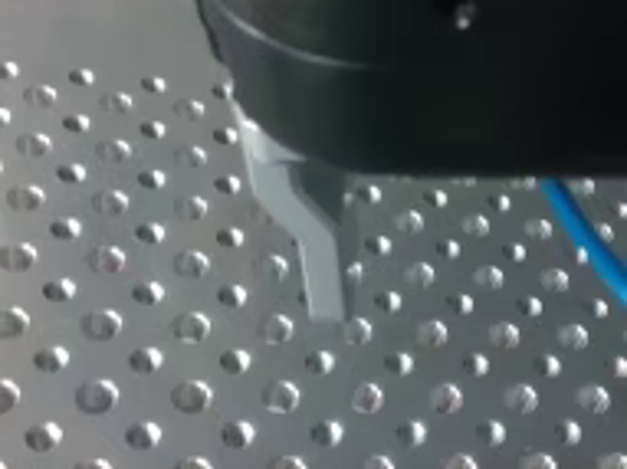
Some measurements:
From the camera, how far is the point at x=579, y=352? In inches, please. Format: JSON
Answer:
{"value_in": 10.1}
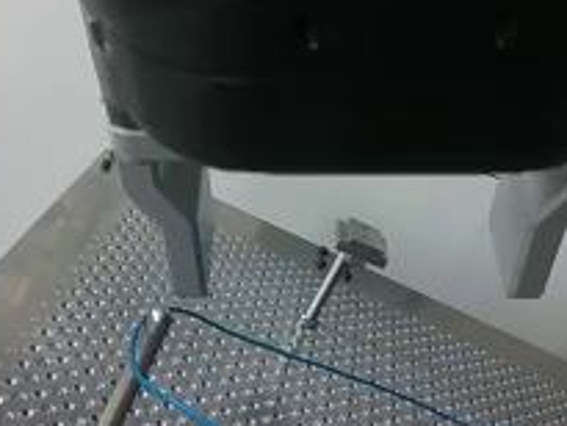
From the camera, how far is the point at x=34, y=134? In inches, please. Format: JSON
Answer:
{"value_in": 55.0}
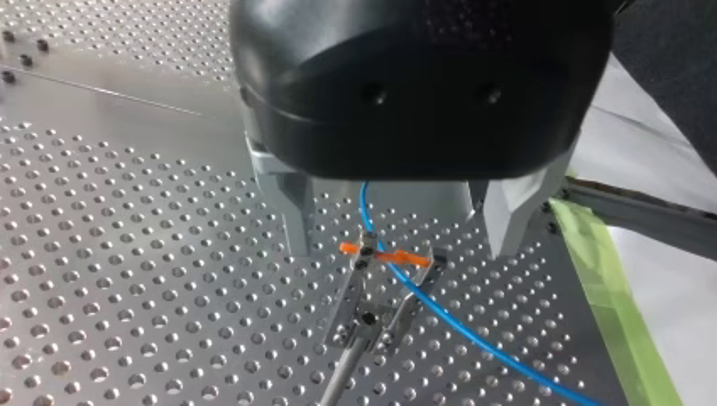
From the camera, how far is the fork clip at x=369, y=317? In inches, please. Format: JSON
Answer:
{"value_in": 8.3}
